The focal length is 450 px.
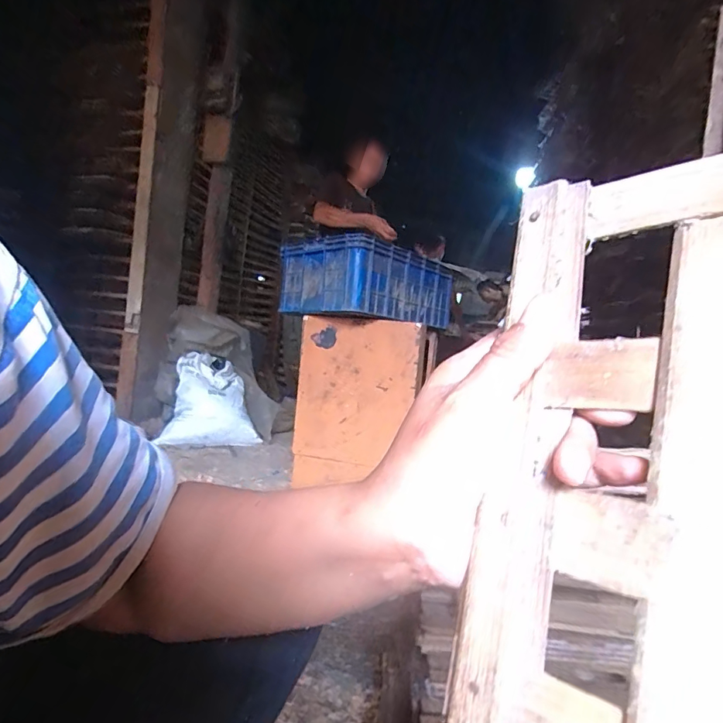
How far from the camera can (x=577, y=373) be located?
185mm

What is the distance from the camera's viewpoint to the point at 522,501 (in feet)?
0.601

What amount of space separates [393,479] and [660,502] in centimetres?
9.4

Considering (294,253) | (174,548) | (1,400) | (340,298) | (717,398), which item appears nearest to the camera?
(717,398)

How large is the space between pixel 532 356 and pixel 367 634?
91.5 cm

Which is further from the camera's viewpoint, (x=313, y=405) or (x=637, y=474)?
(x=313, y=405)

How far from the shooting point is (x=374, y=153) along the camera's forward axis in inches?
98.59

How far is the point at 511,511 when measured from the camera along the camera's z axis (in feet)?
0.604

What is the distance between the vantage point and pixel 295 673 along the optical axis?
335 millimetres

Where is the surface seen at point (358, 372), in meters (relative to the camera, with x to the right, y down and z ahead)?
(-0.009, 0.038, 1.541)

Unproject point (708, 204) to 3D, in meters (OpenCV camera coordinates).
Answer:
(0.132, -0.060, 0.173)

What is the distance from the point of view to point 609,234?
0.639 ft

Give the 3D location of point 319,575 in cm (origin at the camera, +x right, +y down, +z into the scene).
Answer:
(-2.0, 10.1, 21.4)

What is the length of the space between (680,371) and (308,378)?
1.460 m

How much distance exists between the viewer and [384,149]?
238.7cm

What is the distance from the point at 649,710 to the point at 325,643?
874 millimetres

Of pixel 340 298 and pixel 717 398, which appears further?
pixel 340 298

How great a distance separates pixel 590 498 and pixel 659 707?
0.205ft

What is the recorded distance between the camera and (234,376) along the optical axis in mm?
2604

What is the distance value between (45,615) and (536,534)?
0.256 metres

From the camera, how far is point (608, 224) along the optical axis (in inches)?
7.69

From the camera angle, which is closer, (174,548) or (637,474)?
(637,474)

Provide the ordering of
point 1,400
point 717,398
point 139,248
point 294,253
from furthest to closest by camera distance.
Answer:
point 139,248 → point 294,253 → point 1,400 → point 717,398
